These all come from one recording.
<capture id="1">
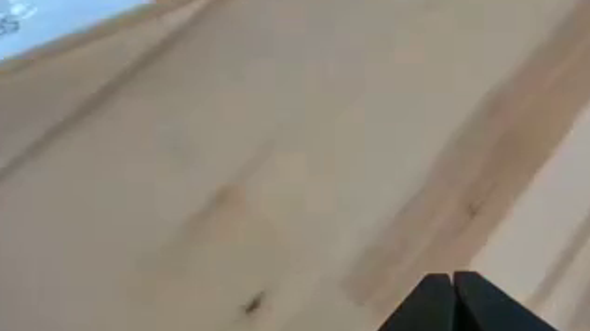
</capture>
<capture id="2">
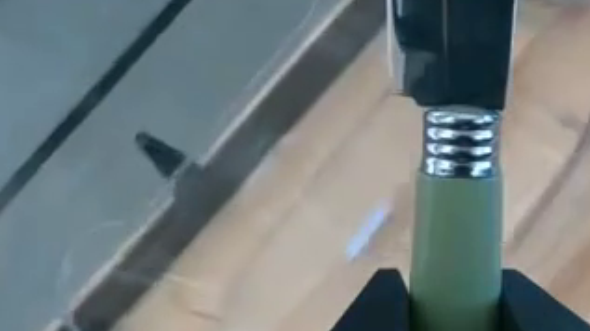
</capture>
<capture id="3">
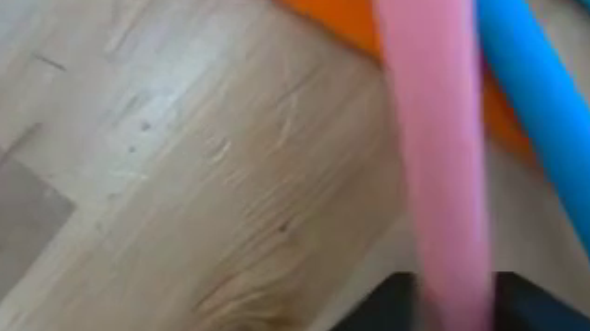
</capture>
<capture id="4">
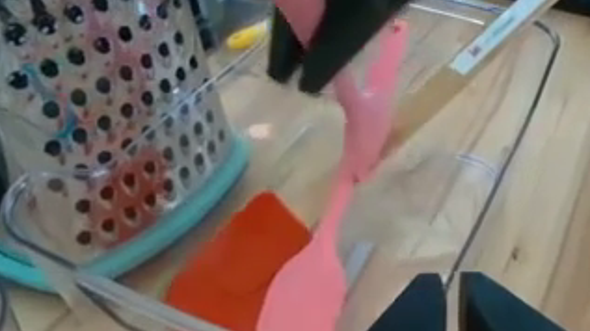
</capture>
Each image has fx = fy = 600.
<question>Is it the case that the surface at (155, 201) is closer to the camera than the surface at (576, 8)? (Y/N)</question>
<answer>Y</answer>
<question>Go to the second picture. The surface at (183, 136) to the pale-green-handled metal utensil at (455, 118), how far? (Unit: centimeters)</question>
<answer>36 centimetres</answer>
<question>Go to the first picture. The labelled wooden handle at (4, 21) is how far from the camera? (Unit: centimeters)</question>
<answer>13 centimetres</answer>
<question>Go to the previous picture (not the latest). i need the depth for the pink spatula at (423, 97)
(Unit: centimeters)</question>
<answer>10 centimetres</answer>
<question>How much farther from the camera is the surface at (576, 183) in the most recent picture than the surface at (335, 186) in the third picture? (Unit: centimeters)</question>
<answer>27 centimetres</answer>
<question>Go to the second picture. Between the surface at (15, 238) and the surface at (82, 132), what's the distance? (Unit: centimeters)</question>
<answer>34 centimetres</answer>
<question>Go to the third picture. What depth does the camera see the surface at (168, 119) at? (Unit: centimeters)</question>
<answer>11 centimetres</answer>
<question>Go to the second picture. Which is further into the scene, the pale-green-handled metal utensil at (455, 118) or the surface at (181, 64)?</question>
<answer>the surface at (181, 64)</answer>
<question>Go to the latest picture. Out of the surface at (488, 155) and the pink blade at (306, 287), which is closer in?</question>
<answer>the pink blade at (306, 287)</answer>
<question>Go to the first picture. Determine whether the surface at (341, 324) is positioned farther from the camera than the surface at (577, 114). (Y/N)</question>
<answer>N</answer>
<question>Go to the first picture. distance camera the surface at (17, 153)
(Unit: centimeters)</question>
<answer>17 centimetres</answer>
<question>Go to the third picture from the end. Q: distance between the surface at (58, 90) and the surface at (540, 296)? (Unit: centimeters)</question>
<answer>188 centimetres</answer>
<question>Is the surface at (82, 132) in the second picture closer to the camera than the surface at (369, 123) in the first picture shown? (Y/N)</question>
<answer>N</answer>
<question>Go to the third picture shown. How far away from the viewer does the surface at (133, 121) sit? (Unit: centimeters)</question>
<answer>11 centimetres</answer>
